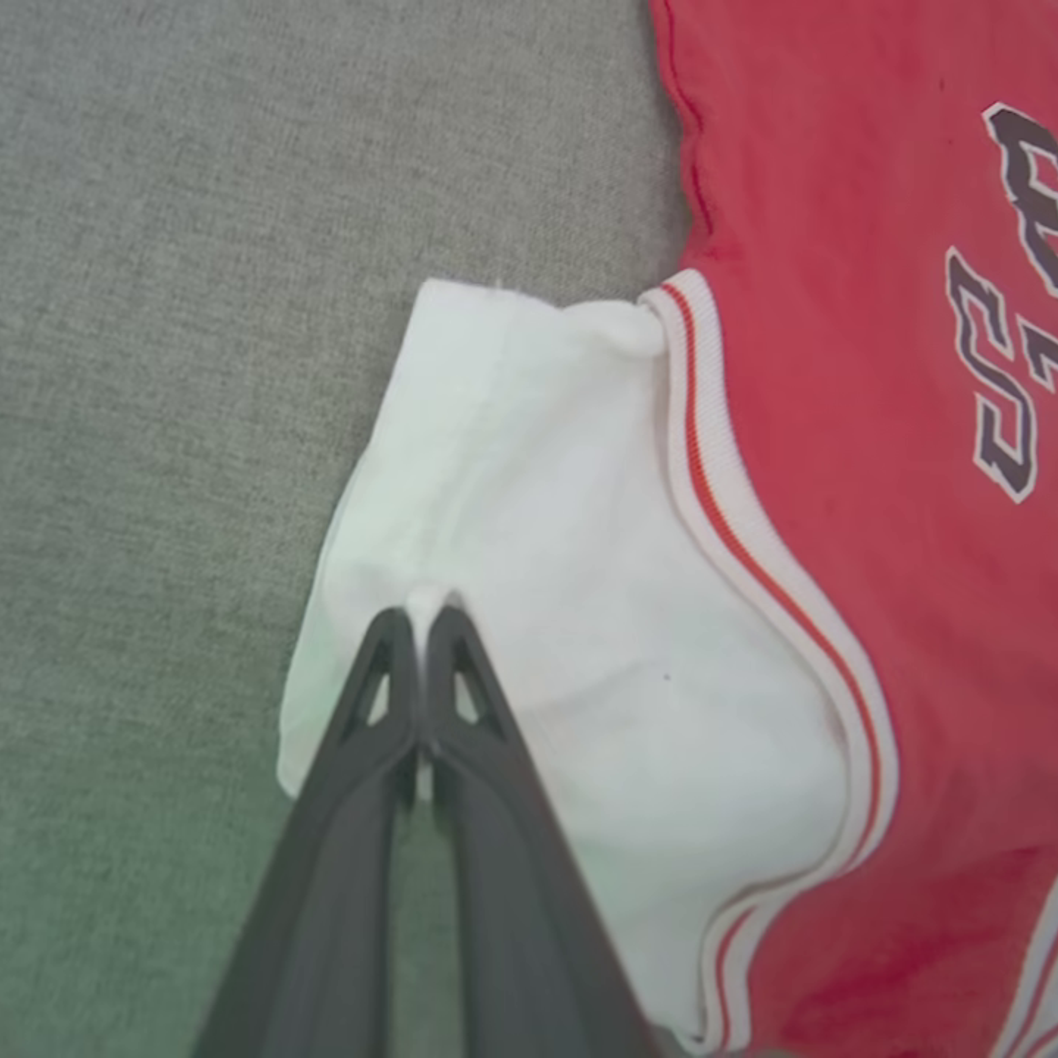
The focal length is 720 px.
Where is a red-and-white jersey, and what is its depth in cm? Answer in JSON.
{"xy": [1027, 472], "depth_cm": 17.9}
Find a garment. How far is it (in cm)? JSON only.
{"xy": [504, 509], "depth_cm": 13.0}
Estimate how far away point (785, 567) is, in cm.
14.0
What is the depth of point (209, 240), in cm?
13.6
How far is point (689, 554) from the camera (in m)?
0.139
